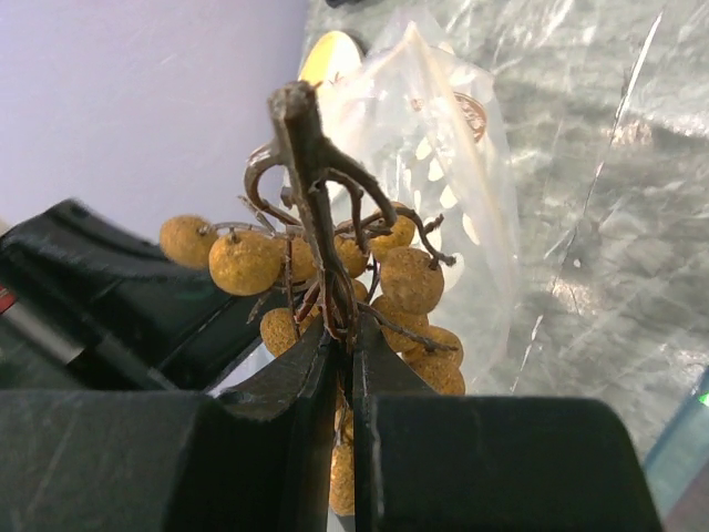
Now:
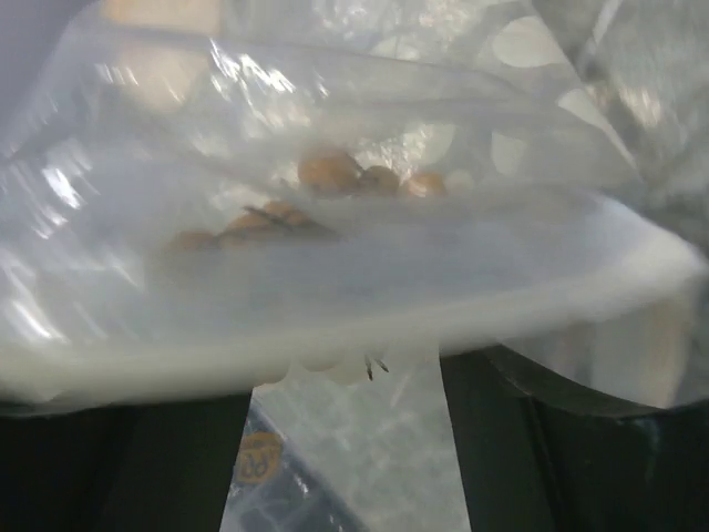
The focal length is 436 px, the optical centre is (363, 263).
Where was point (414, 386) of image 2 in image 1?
hidden
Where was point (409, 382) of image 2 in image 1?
hidden
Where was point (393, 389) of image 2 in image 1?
hidden
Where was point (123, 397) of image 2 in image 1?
on the gripper
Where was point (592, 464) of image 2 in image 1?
on the gripper
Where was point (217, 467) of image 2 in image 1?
on the gripper
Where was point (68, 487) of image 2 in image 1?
on the gripper
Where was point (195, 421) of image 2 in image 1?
on the gripper
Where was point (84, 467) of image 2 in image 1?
on the gripper
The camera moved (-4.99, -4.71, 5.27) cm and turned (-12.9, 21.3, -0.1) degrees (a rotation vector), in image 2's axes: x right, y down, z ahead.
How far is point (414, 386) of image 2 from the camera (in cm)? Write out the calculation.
Same point in image 1: hidden, so can't triangulate
Depth ≈ 28.8 cm
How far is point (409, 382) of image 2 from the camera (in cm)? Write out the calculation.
Same point in image 1: hidden, so can't triangulate
Depth ≈ 29.0 cm
